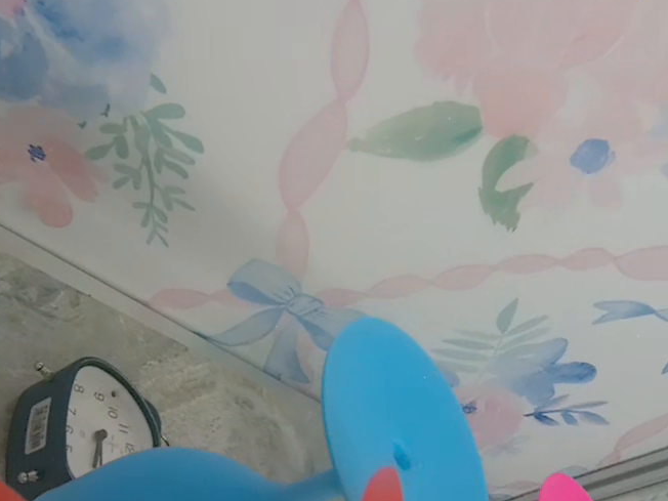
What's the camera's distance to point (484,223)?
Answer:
Depth: 54.5 centimetres.
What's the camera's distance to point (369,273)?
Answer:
Depth: 57.8 centimetres.
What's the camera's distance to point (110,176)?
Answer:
Depth: 48.9 centimetres.
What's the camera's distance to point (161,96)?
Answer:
Depth: 44.9 centimetres.
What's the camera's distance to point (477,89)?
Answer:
Depth: 46.0 centimetres.
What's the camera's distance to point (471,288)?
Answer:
Depth: 60.0 centimetres.
